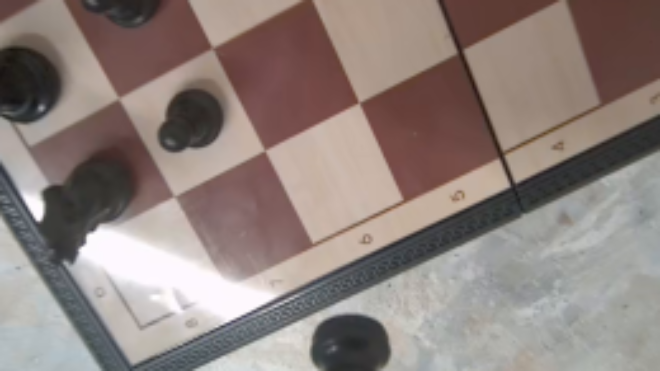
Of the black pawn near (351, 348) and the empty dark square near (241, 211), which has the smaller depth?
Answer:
Looks like the black pawn.
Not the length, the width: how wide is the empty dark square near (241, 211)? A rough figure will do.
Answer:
30 mm wide.
